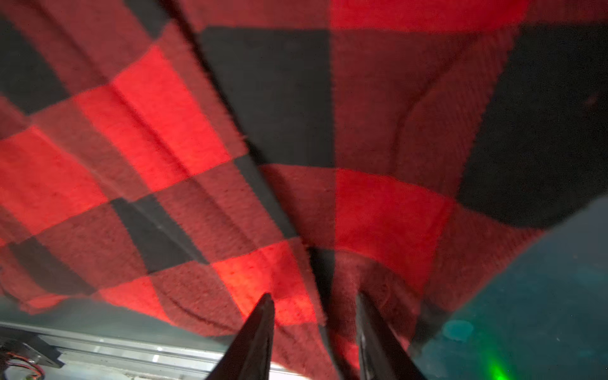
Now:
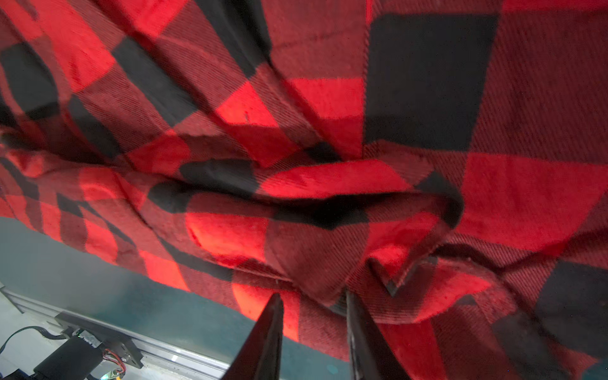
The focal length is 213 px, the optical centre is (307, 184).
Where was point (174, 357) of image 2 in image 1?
[104, 350]
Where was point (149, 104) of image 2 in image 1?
out of view
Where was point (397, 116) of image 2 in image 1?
moved
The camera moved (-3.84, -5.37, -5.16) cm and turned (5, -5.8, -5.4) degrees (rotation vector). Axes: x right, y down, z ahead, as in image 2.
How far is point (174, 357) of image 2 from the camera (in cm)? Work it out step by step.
In image 1: (104, 350)
Lens distortion: small, but non-square pixels can throw off triangulation
Depth ≈ 31.8 cm
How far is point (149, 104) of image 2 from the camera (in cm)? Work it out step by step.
In image 1: out of view, so can't triangulate
Depth ≈ 11.7 cm
